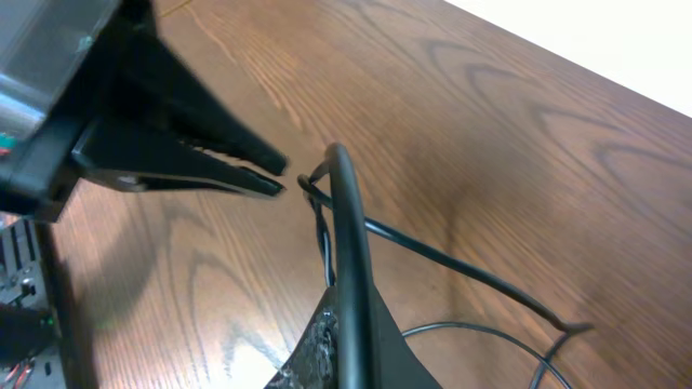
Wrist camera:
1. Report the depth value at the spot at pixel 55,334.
401 mm
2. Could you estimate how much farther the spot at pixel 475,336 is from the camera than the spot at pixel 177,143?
205 mm
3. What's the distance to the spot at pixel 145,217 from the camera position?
496 mm
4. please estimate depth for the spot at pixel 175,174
136 mm
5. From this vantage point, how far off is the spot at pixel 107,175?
132 mm
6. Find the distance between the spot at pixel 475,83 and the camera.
501 mm
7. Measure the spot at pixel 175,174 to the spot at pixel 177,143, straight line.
12 mm
